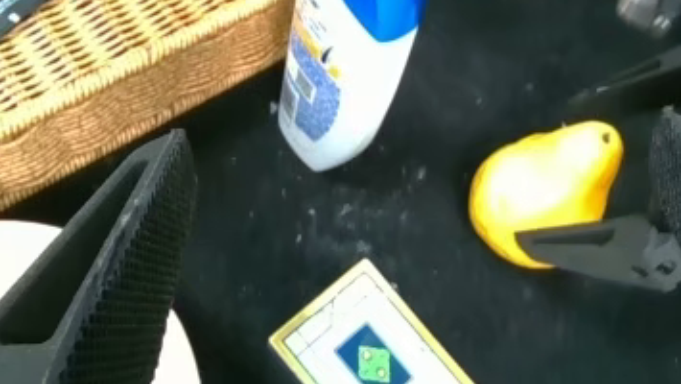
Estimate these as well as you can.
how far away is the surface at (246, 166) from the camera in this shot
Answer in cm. 33.6 centimetres
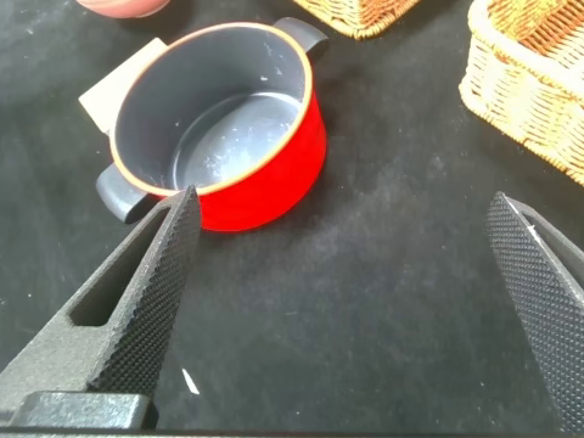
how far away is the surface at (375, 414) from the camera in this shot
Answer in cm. 21.9 centimetres
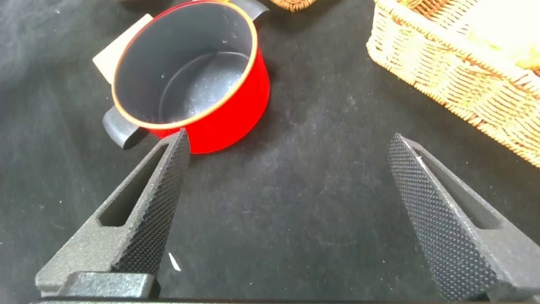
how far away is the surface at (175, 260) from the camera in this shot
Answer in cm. 24.5 centimetres
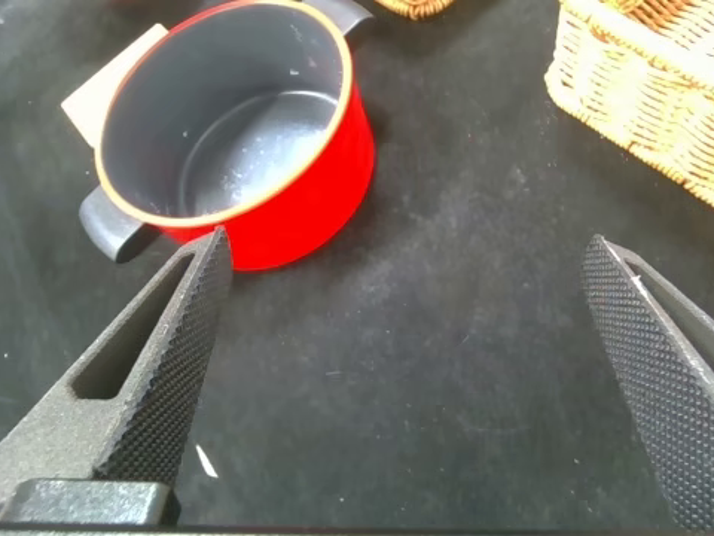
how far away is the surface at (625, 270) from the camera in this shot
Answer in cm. 11.0 centimetres
